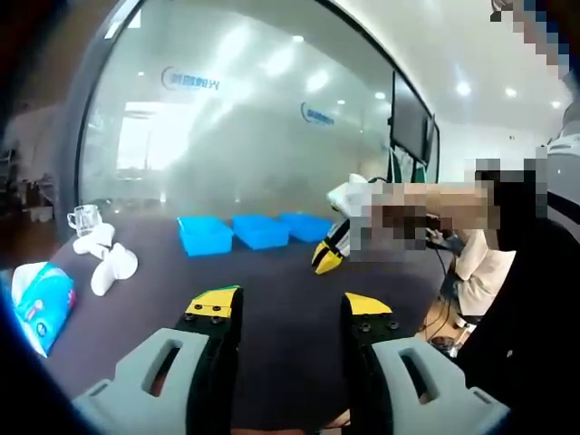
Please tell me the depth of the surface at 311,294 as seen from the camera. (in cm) 31.2
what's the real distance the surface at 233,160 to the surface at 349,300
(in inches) 28.0
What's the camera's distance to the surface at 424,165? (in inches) 41.0
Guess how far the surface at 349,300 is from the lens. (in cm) 9.4
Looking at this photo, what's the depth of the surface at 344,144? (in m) 1.070
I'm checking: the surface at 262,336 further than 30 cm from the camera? no
